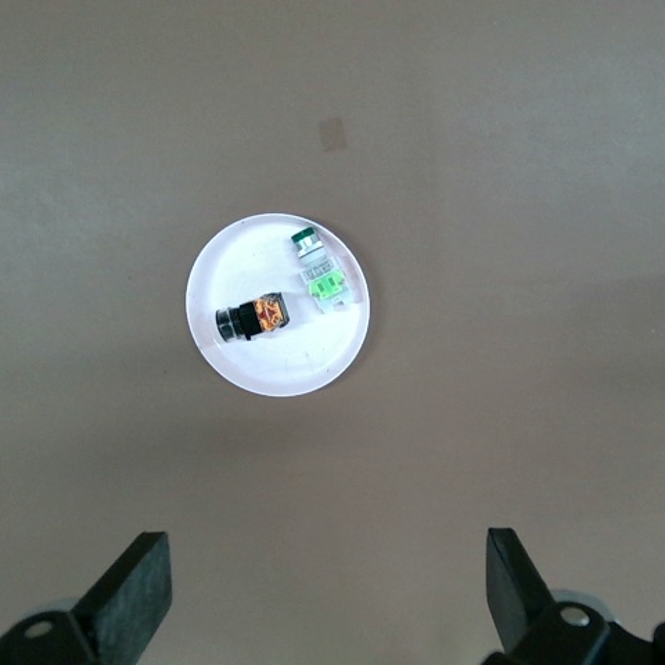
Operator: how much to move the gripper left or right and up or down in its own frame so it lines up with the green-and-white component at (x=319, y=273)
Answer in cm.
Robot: left by 3.5, up by 9.3
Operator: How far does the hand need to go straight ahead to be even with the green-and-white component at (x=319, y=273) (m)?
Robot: 0.362
